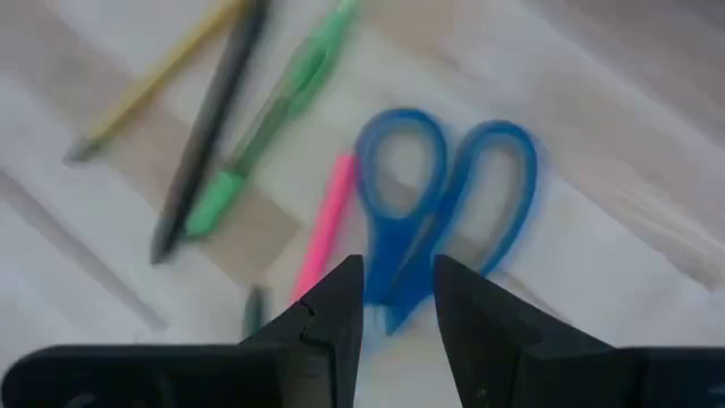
The scissors seen at column 399, row 281 vs. the yellow pencil — which is nearer the gripper? Return JSON.
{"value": "scissors"}
What's the distance between the gripper's fingertips and the green pen seen at column 308, row 71? I need it in cm. Return JSON.
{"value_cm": 10.5}
